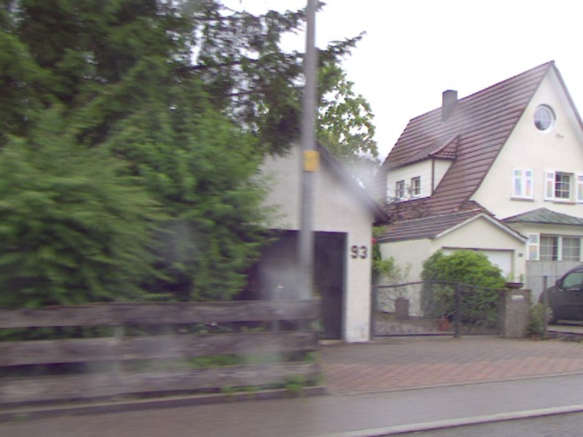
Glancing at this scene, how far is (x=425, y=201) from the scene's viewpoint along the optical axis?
90.7 feet

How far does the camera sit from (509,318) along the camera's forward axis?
15086 mm

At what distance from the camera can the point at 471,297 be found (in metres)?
16.9

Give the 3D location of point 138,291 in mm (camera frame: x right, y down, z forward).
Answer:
(-1656, 763, 7605)

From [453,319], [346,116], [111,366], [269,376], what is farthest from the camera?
[346,116]

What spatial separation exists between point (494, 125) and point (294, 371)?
1044 inches

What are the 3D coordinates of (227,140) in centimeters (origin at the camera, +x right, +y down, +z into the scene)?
(-78, -90, 863)

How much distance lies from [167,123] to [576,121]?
28068 millimetres

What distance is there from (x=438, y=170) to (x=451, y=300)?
1646 centimetres

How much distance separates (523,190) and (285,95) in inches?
914

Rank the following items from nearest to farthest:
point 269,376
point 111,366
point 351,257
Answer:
1. point 111,366
2. point 269,376
3. point 351,257

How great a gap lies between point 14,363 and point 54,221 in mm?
1403

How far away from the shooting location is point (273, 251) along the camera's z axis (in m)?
13.6

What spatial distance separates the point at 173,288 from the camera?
8.01 m

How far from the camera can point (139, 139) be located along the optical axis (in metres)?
8.00

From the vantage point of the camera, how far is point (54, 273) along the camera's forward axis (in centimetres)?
636

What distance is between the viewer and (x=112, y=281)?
6.74 m

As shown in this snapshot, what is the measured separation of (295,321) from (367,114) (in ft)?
128

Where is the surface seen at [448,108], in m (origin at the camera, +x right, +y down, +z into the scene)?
(8.31, -5.55, 37.94)

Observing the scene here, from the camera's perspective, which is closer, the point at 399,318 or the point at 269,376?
the point at 269,376

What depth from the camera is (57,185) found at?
6.43 meters

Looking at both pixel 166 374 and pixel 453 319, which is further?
pixel 453 319

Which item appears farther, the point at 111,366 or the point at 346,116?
the point at 346,116
